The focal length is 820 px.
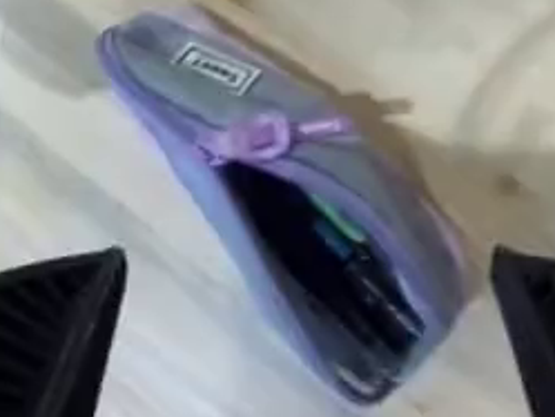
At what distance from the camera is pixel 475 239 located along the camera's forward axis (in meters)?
0.409

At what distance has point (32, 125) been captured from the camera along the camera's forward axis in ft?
1.629

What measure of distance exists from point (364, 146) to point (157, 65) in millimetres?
104

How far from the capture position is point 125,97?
37.0 centimetres

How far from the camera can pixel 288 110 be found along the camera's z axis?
0.343 metres

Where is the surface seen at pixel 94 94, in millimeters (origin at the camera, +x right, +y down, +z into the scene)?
(-106, -66, 476)

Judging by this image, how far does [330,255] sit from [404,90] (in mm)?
91

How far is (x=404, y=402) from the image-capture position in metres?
0.442

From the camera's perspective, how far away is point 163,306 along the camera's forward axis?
48.8cm

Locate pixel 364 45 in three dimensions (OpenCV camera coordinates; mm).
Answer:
(44, -83, 411)

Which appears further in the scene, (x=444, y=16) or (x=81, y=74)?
(x=81, y=74)

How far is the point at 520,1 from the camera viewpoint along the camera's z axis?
1.245 feet

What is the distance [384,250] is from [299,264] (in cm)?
8.9

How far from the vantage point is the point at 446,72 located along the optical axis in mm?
398

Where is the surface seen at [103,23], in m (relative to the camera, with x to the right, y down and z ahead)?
(-0.098, -0.105, 0.464)

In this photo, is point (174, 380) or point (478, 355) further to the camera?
point (174, 380)

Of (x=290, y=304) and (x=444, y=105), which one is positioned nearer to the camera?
(x=290, y=304)

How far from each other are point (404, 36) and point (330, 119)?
88 millimetres

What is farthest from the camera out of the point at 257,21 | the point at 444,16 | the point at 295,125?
the point at 257,21

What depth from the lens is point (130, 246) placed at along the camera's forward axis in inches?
19.21

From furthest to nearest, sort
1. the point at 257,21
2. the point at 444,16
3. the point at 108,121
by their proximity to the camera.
the point at 108,121 → the point at 257,21 → the point at 444,16

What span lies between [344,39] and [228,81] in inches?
3.15

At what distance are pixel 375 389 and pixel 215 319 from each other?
132mm
